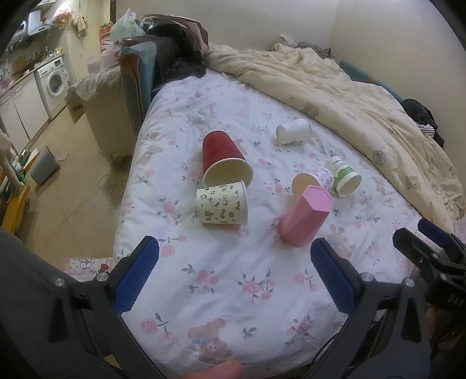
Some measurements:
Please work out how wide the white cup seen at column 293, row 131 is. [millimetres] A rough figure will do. 59
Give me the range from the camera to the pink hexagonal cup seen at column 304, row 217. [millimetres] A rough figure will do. 237
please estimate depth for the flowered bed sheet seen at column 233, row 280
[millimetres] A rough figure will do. 227
